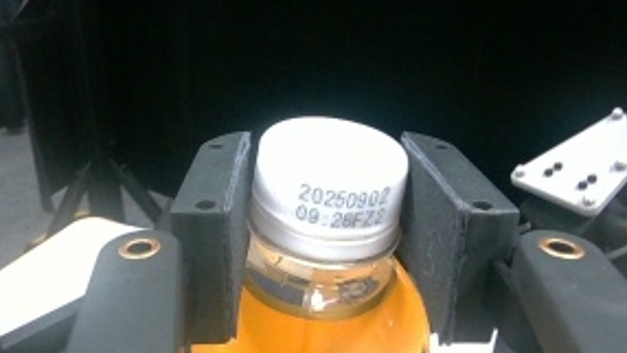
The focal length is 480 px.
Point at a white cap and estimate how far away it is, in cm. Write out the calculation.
Location: (329, 165)
Edges: (256, 180), (399, 199)
Size in pixels = √((399 - 256)² + (199 - 180)²) = 144 px
Real size ≈ 2.9 cm
Depth = focal length × real size / size in pixels = 480 × 2.9 / 144 = 9.7 cm
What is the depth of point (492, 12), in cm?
92.7
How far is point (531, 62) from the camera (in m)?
0.91
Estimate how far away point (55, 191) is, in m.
1.49
